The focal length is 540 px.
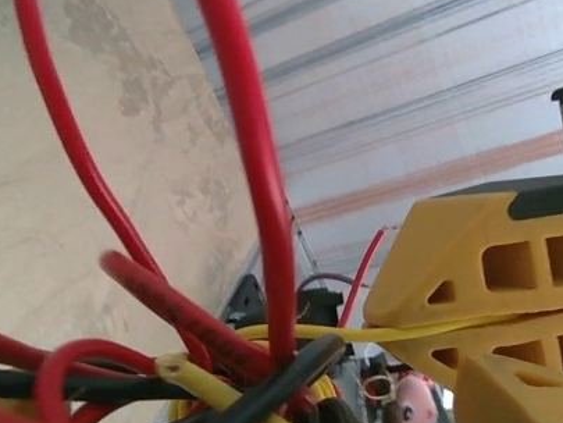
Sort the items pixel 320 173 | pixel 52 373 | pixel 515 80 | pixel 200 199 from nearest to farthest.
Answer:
pixel 52 373, pixel 200 199, pixel 515 80, pixel 320 173

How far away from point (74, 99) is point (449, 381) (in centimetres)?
44.0

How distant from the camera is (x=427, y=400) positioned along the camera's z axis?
1049 millimetres

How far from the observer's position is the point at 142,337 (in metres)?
0.483

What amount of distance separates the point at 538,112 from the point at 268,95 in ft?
1.212

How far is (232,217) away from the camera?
27.42 inches

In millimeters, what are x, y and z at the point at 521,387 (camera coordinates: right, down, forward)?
(34, 25, 79)

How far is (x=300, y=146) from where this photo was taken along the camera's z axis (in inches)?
32.53

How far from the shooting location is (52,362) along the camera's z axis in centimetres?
8.9

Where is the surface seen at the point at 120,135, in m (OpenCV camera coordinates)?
(-0.160, -0.075, 0.525)

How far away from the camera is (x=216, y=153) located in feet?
2.298

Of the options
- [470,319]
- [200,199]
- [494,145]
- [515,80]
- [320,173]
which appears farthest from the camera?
[320,173]

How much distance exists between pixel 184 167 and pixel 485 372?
55.8 cm

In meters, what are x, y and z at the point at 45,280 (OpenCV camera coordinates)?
(-0.177, 0.051, 0.399)

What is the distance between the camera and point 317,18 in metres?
0.734

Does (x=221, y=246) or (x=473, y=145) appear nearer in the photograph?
(x=221, y=246)

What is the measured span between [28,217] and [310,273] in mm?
551

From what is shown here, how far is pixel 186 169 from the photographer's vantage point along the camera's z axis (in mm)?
624

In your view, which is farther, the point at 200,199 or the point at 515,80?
the point at 515,80

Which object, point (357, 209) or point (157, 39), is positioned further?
point (357, 209)

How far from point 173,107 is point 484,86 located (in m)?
0.414

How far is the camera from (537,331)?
118 mm

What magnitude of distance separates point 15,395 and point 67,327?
1.170 feet
